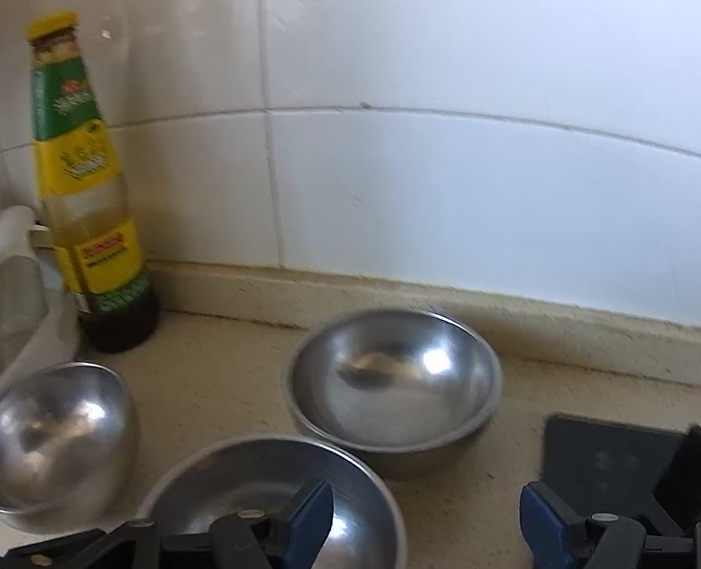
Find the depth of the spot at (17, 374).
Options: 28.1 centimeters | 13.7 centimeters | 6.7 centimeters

28.1 centimeters

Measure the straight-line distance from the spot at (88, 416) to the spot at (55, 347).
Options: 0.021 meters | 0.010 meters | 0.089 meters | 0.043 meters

0.089 meters

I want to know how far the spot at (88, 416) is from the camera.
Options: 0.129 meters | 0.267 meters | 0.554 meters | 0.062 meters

0.267 meters

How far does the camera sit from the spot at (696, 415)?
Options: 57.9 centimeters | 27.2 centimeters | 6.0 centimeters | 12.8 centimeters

27.2 centimeters

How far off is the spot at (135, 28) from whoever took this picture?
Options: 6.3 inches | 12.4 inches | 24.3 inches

12.4 inches

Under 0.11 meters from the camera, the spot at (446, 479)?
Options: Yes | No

No

